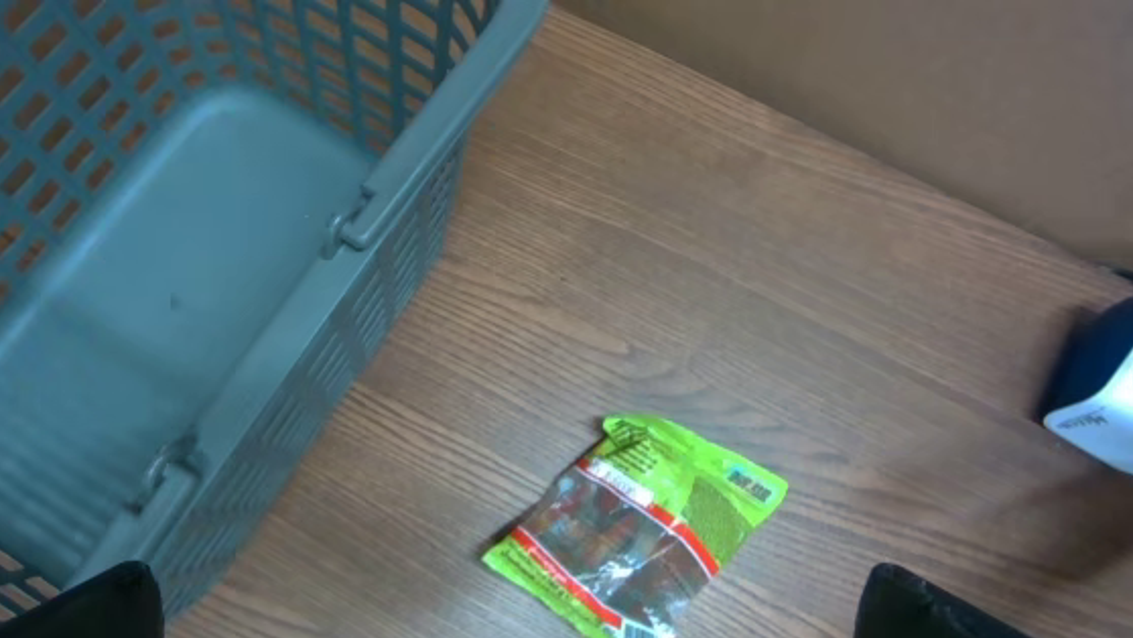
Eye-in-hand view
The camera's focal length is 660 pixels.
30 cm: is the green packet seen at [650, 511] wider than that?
No.
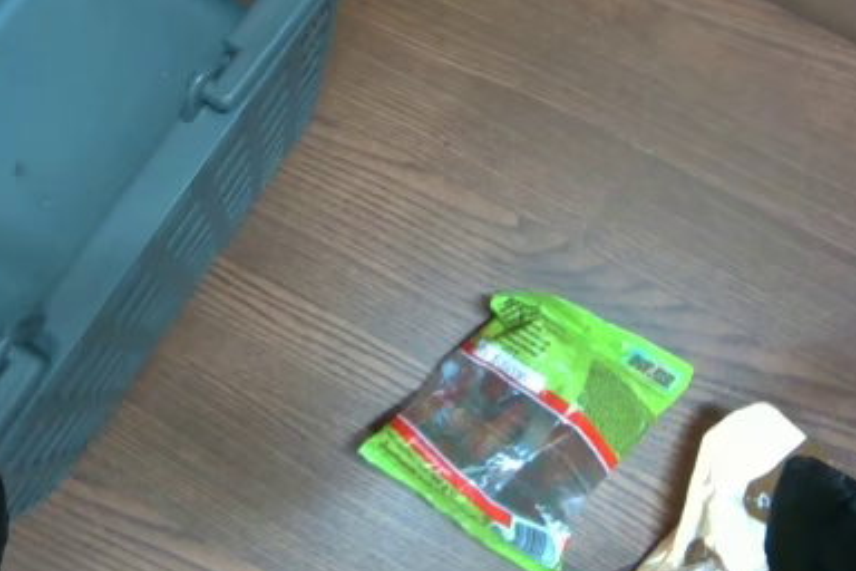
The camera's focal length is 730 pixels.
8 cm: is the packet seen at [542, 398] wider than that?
Yes.
